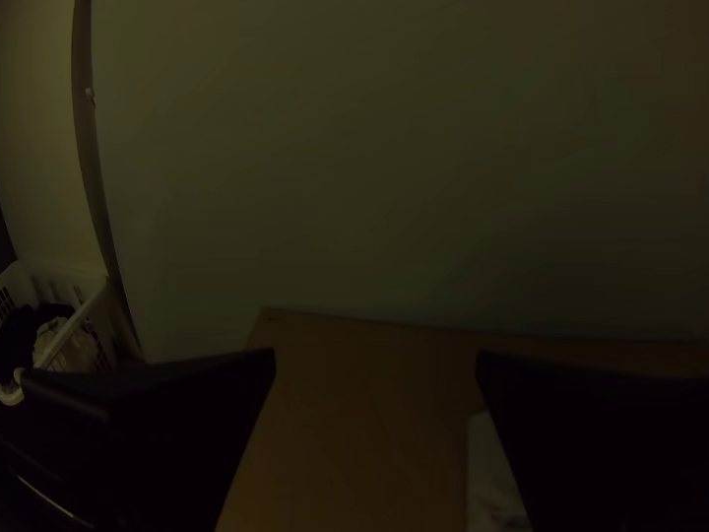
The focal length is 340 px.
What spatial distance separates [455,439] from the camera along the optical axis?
41.4 centimetres

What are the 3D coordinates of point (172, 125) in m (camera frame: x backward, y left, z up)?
(-0.462, 0.297, 0.227)

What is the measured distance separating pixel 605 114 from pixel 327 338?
1.985 ft

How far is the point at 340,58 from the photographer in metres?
0.401

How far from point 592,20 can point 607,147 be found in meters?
0.213

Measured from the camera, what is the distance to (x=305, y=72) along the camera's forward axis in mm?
415

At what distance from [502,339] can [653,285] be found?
0.380 meters

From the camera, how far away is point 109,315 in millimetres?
686

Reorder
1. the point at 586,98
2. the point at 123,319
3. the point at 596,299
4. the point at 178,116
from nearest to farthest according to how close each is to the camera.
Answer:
1. the point at 586,98
2. the point at 178,116
3. the point at 596,299
4. the point at 123,319

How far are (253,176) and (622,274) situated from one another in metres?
0.702

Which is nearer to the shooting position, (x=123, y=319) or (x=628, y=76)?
(x=628, y=76)

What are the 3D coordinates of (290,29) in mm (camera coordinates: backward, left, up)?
(-381, 94, 327)

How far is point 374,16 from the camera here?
1.200 ft

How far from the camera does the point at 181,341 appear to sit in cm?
71.4

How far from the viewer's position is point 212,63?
0.409 m

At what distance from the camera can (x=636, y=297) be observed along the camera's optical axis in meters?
0.539

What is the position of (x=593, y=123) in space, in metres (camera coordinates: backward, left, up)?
(-0.398, -0.366, 0.225)

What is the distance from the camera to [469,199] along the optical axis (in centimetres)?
49.0

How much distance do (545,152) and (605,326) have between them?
1.394ft

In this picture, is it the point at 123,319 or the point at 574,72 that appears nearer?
the point at 574,72

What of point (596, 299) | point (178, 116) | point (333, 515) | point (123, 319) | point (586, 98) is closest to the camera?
point (333, 515)

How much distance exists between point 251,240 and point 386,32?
390 millimetres

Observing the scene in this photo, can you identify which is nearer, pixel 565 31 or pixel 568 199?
pixel 565 31
